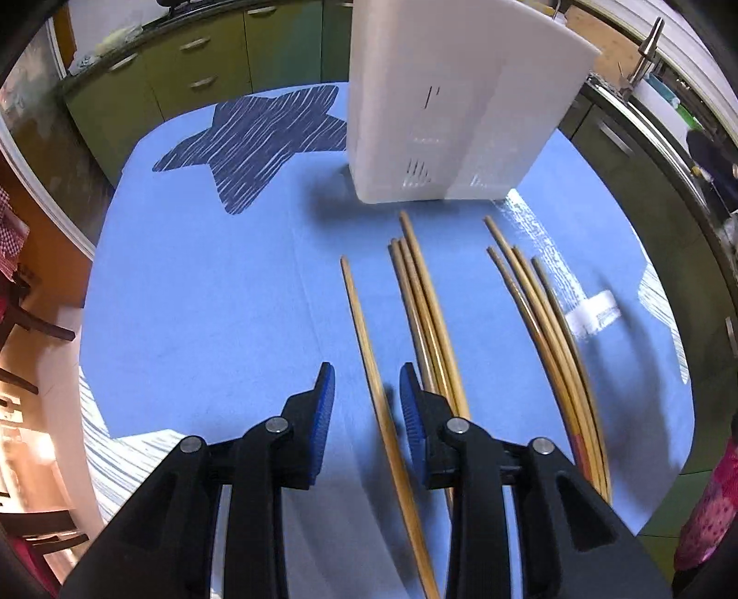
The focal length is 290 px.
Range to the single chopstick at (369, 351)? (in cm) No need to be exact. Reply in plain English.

I'd say 15 cm.

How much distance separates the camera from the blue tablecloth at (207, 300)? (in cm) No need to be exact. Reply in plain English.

About 16 cm from the camera.

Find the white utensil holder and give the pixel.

(443, 106)

